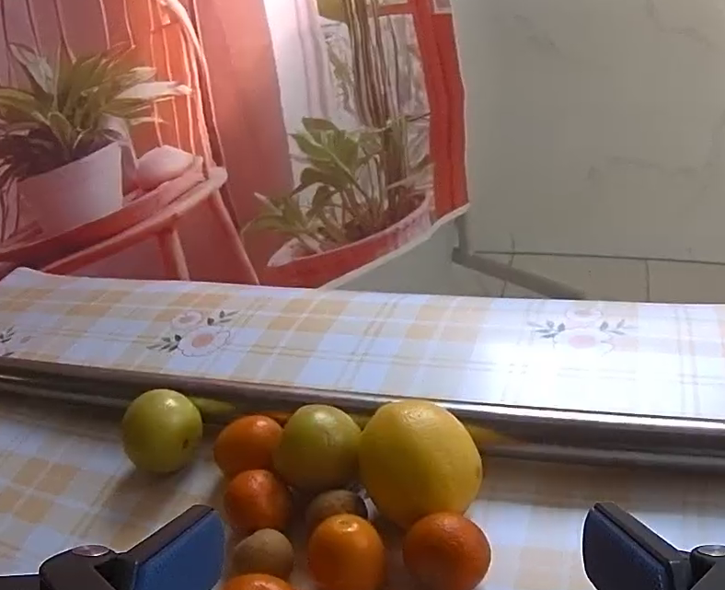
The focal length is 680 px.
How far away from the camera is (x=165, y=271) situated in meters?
0.911

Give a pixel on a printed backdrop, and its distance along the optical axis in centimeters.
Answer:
(69, 32), 73.1 centimeters

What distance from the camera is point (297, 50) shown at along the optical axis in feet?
3.153

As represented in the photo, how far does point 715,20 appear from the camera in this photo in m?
1.107

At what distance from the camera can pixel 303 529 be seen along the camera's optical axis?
12.74 inches

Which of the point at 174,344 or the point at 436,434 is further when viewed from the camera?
the point at 174,344

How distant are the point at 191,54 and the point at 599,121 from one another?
32.24 inches

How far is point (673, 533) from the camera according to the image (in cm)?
28.2

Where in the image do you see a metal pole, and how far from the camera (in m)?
(621, 433), 0.313 m

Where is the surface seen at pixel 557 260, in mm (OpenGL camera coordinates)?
(415, 78, -1436)

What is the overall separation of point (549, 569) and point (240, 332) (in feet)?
0.966

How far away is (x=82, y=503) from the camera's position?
0.365 meters

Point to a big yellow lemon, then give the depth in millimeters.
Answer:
[420,462], 294 millimeters

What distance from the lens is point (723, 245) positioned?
4.353 feet

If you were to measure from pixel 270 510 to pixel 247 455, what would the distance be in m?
0.042

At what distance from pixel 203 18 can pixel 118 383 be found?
0.601 metres

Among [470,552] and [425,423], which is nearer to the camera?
[470,552]

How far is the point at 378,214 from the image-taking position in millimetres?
1154

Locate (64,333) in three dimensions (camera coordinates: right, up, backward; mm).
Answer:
(-252, -29, -544)

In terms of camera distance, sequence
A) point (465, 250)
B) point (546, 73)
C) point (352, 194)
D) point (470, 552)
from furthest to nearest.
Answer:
point (465, 250) → point (546, 73) → point (352, 194) → point (470, 552)
